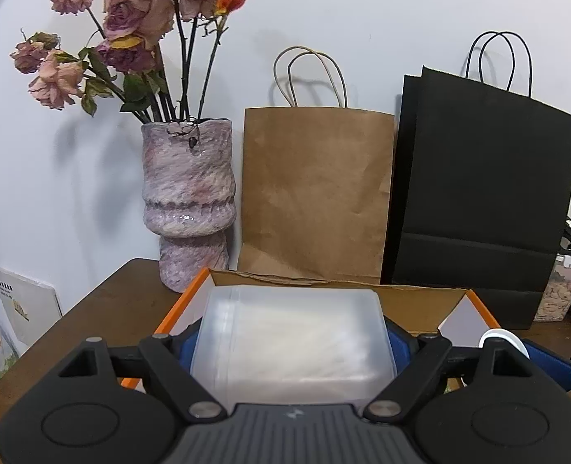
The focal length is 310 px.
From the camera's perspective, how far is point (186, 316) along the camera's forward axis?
279 millimetres

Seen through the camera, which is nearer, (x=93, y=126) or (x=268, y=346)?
(x=268, y=346)

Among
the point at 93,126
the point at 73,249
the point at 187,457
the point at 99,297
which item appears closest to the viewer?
the point at 187,457

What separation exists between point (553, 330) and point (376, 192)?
375 mm

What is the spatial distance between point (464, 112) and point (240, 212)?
13.50 inches

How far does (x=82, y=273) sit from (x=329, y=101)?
63.5 centimetres

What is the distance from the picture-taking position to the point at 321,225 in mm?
391

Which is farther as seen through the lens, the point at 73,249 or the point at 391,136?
the point at 73,249

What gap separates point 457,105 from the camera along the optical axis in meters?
0.290

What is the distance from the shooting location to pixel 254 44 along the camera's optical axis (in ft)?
1.286

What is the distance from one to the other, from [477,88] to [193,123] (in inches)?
13.24

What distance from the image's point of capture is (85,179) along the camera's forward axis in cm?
51.6

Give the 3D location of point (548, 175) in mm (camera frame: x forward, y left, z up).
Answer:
(279, -333, 77)

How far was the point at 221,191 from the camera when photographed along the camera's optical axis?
15.18 inches

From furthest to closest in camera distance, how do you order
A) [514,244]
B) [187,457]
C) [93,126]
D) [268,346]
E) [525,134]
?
[93,126]
[514,244]
[525,134]
[268,346]
[187,457]

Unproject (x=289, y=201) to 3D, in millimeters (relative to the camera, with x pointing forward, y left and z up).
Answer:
(400, -6, 40)

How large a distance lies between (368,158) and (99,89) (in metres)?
0.355

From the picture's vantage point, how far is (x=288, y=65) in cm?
38.7

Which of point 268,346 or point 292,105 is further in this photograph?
point 292,105

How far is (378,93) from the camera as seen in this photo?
0.391m

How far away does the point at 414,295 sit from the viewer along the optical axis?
33.3cm

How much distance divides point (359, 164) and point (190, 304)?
0.256 metres

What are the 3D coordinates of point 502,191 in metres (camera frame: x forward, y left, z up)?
(0.303, -0.264, 0.053)
